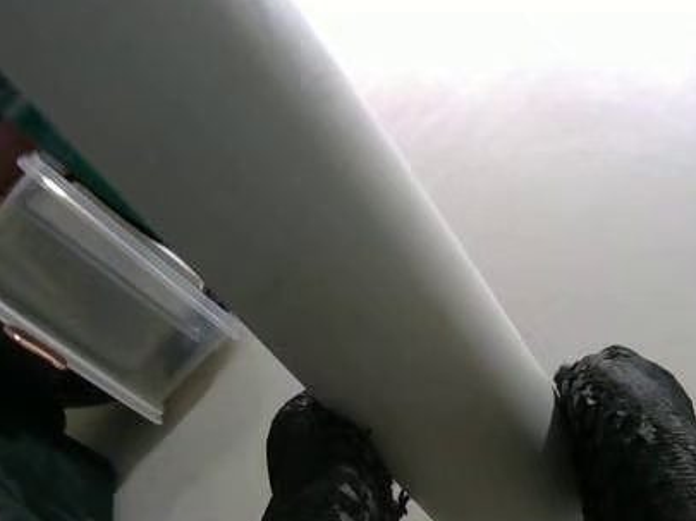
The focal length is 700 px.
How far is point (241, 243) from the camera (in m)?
0.07
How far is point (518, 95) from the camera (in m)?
0.72
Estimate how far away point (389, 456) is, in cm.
9.0
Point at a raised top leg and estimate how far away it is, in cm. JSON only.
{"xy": [256, 217], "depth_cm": 7.2}
